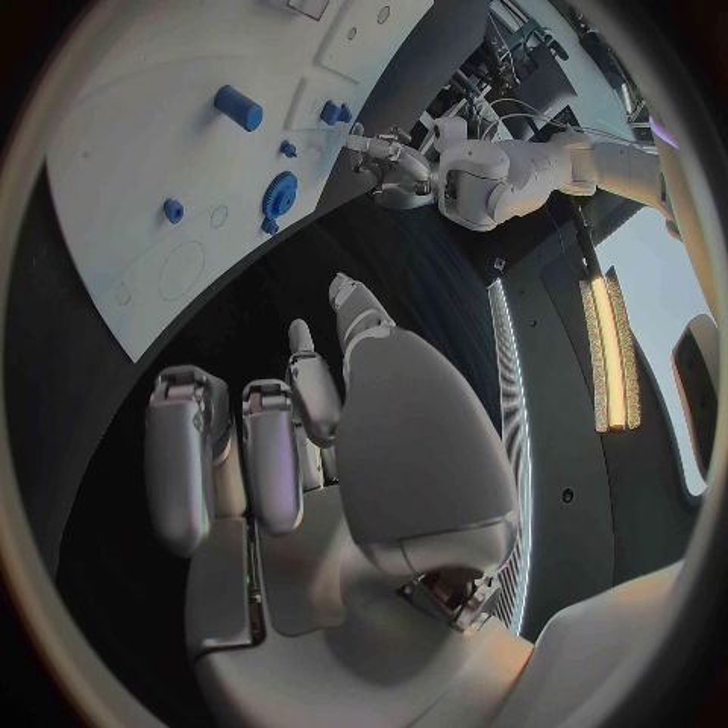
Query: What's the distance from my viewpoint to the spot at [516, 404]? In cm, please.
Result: 179.9 cm.
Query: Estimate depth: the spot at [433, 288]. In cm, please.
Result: About 148.7 cm from the camera.
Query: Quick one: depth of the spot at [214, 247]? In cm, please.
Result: About 20.0 cm from the camera.
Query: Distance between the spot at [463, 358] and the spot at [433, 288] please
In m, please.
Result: roughly 0.505 m
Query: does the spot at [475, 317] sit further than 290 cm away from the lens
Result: No.
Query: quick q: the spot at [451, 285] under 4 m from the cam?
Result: Yes.
